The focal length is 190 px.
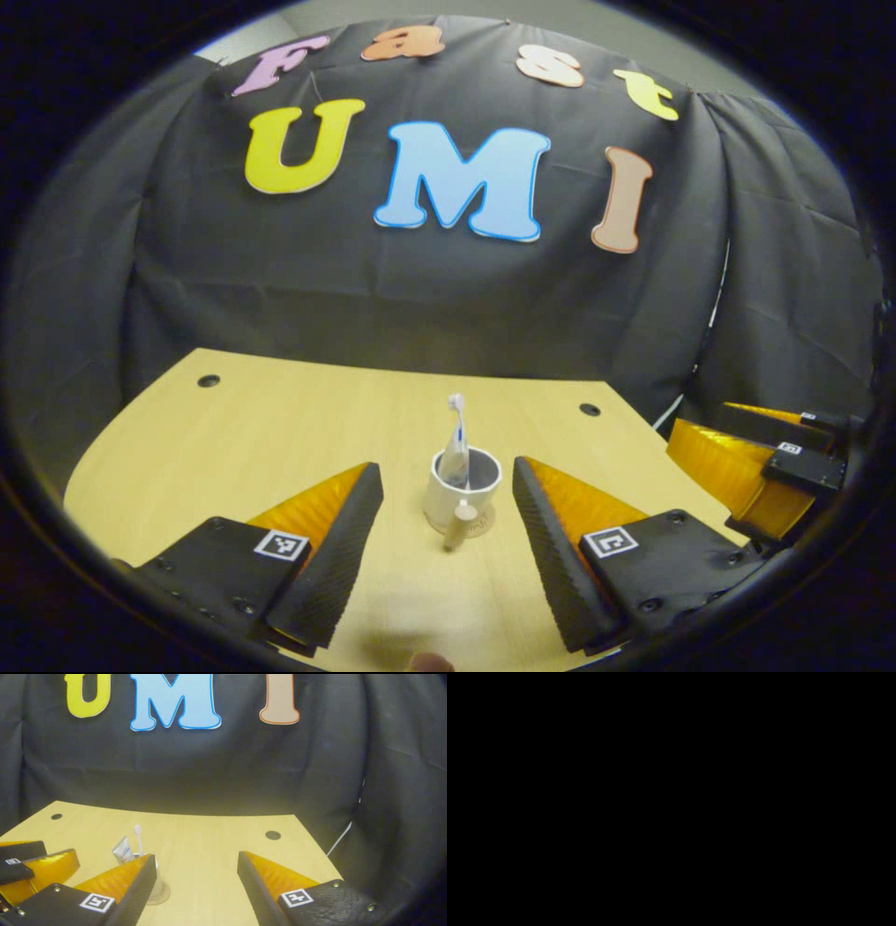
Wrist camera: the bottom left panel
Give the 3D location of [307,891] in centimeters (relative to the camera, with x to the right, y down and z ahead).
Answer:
(4.9, 5.9, 8.5)

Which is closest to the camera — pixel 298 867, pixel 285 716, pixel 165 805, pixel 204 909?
pixel 204 909

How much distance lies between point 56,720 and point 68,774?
1.081 ft

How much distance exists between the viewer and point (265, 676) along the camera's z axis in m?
0.502

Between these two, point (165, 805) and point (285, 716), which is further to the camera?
point (165, 805)

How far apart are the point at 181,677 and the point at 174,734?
246mm

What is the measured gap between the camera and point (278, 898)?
88 mm

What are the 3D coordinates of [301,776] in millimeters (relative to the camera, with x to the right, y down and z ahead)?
(293, -90, 639)

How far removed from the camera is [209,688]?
525mm

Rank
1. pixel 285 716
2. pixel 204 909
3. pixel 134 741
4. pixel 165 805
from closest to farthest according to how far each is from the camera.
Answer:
pixel 204 909 → pixel 285 716 → pixel 134 741 → pixel 165 805

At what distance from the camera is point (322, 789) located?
629 mm

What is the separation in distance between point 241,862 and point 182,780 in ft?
1.866

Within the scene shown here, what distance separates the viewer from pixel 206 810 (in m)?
0.729

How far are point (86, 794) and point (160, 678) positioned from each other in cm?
68.8

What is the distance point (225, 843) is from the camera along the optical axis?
1.826 feet

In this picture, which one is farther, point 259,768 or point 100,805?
point 100,805

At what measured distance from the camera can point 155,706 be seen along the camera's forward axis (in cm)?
56.0

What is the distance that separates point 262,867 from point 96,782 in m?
0.834

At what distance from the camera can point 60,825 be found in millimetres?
497

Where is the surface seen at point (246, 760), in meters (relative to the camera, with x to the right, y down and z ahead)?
(0.084, -0.155, 0.631)

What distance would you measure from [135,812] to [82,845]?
0.938 feet

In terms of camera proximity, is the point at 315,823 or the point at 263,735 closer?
the point at 263,735

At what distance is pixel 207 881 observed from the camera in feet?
1.329
